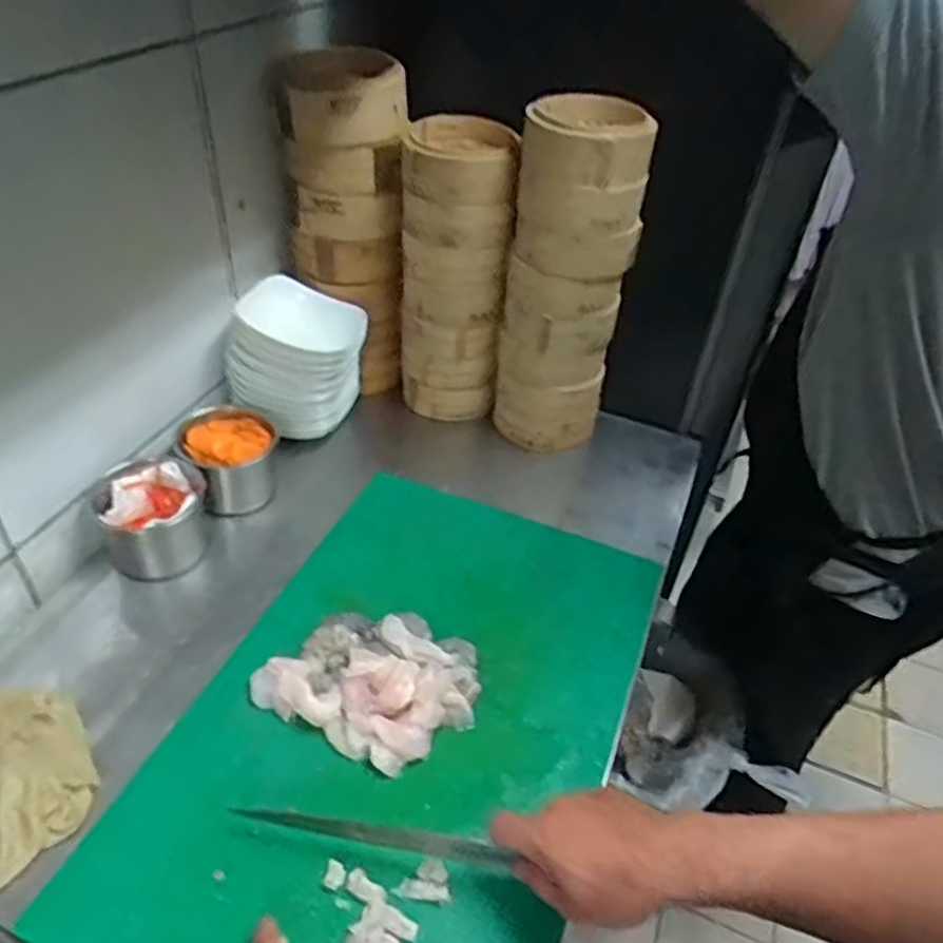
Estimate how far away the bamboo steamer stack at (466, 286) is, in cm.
106.9
